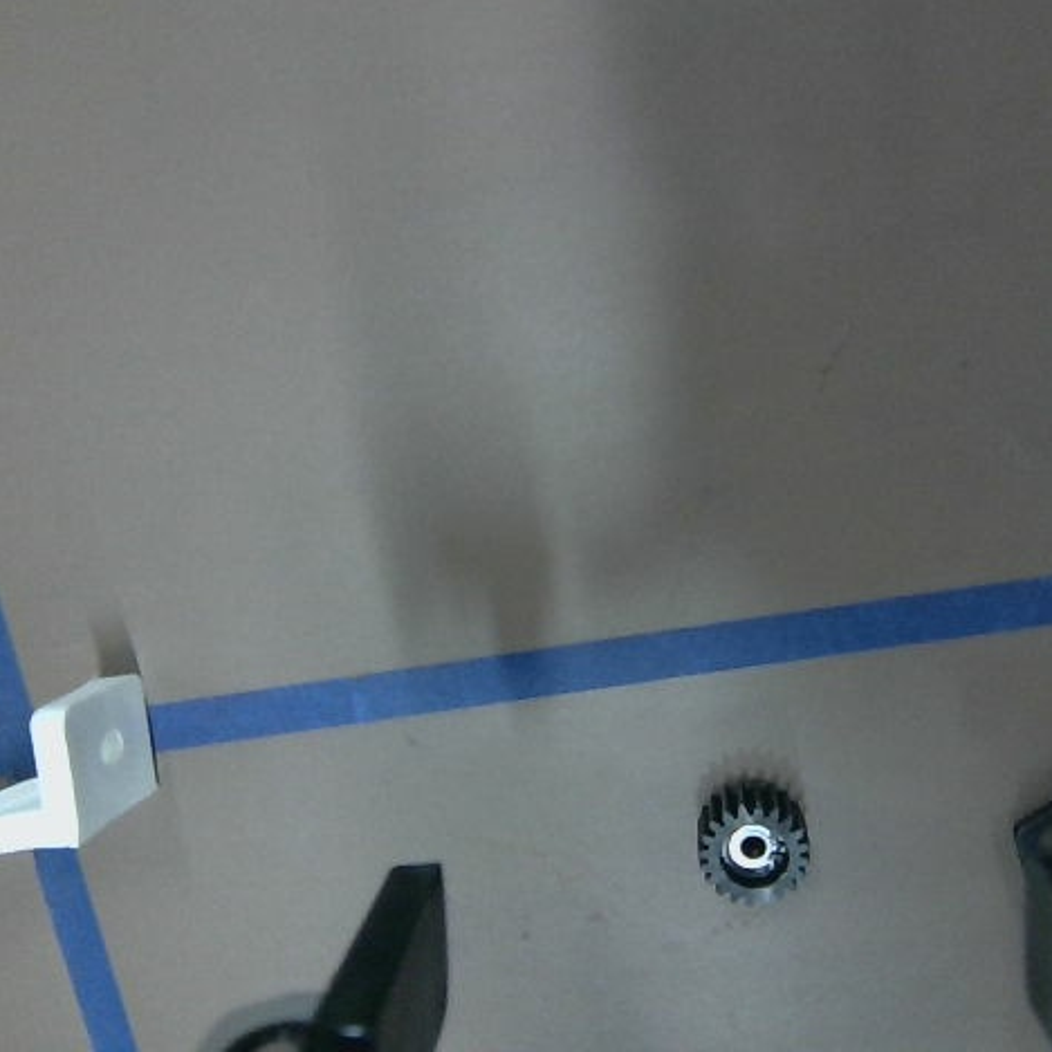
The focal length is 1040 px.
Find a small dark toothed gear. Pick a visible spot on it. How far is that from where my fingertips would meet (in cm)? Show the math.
Where the fingertips would meet: pixel (730, 890), depth ~ 16.0 cm
Small dark toothed gear: pixel (750, 822), depth ~ 20.2 cm
Ahead = object depth - fingertip depth = 20.2 - 16.0 = 4.2 cm
Right of the fingertips ~ 0.7 cm
Down from the fingertips ~ 0.2 cm
Distance = sqrt(ahead**2 + right**2 + down**2) = sqrt(4.2**2 + 0.7**2 + 0.2**2) = 4.3 cm
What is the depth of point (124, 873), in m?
0.216
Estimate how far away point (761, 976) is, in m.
0.217
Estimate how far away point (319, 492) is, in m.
0.198
